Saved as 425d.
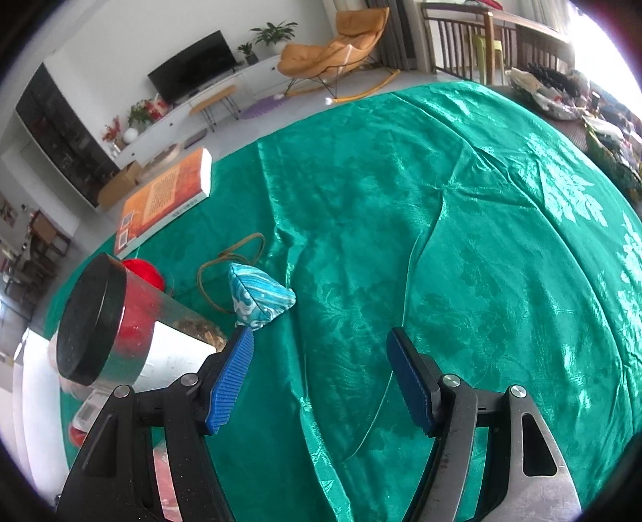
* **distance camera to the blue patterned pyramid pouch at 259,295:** 166 millimeters
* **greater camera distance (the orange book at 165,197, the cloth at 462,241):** the orange book
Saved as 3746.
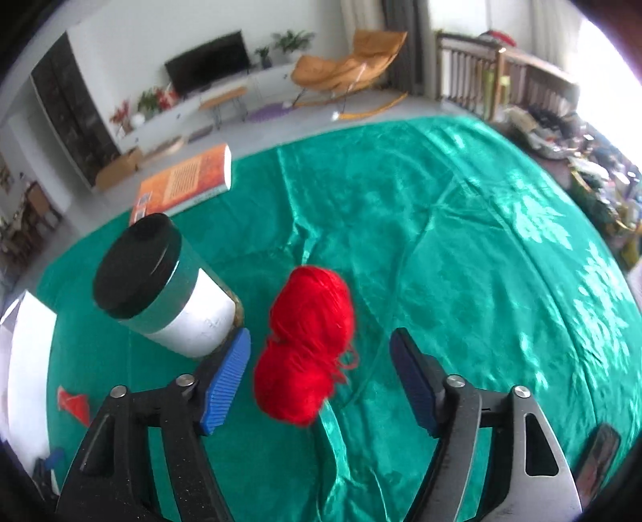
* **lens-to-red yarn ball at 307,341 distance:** 148 millimeters
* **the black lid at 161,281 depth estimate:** 127 millimeters
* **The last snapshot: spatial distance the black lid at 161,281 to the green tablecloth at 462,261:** 252 millimeters
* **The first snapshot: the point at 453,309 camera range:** 148 millimeters
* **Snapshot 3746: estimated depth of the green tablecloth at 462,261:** 215 millimeters
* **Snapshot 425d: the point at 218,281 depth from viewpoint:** 224 millimeters
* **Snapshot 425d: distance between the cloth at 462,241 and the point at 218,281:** 217 millimeters
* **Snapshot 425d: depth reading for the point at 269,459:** 129 millimeters
